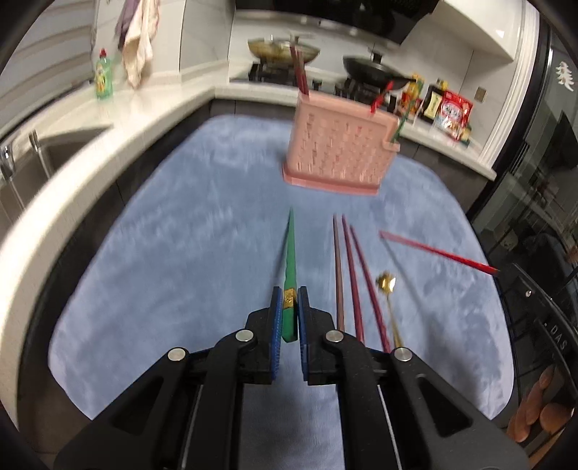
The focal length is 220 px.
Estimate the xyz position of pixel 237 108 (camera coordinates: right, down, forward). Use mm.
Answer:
(-180, -438, 668)

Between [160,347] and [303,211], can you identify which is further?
[303,211]

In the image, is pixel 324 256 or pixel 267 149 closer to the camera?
pixel 324 256

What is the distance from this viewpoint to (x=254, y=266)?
249 millimetres

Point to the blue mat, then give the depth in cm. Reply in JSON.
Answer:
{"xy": [181, 235], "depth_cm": 25.5}

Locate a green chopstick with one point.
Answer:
(290, 268)

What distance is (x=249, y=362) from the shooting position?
0.065 metres

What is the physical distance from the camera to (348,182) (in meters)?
0.372

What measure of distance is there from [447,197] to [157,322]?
2.156 feet

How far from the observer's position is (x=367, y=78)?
0.725 m

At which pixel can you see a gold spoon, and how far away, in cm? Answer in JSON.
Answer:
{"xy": [387, 286], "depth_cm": 25.4}

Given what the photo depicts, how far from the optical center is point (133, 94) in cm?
51.8

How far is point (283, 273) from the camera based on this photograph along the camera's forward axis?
25.0cm

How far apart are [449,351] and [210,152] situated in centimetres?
52.1

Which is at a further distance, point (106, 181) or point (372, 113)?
point (372, 113)

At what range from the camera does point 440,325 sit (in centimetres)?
23.4

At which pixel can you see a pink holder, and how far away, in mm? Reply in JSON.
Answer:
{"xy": [338, 152], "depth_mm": 328}

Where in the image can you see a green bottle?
(104, 74)

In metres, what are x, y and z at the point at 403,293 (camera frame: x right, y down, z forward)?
(0.151, 0.078, 0.261)

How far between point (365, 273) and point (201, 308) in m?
0.198

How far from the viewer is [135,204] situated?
0.273 meters

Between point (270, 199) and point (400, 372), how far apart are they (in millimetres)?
299
